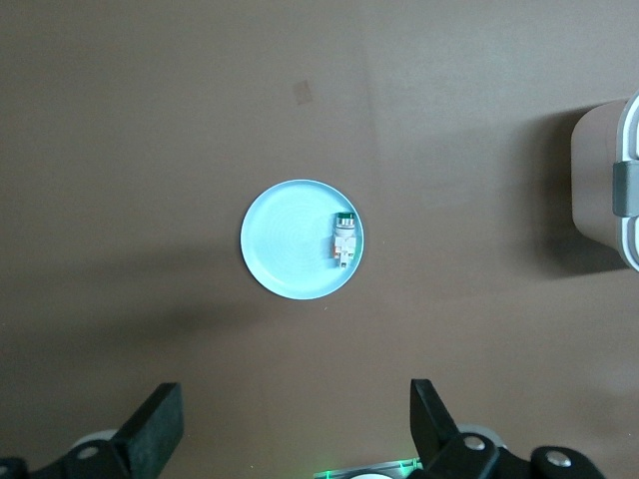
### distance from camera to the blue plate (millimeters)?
592

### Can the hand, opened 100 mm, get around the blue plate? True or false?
false

